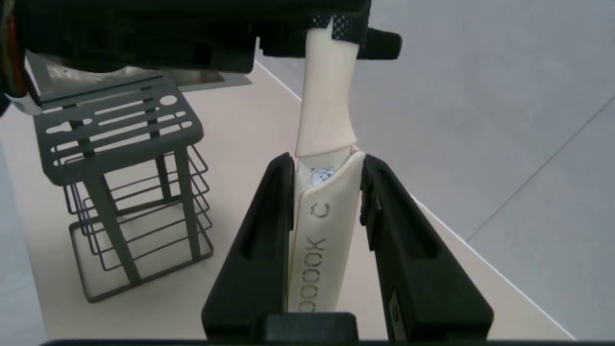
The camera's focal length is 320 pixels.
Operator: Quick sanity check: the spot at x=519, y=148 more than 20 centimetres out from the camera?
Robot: yep
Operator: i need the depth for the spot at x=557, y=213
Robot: about 44.8 centimetres
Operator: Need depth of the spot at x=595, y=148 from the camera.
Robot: about 39.0 centimetres
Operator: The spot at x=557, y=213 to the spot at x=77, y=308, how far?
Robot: about 62.0 centimetres
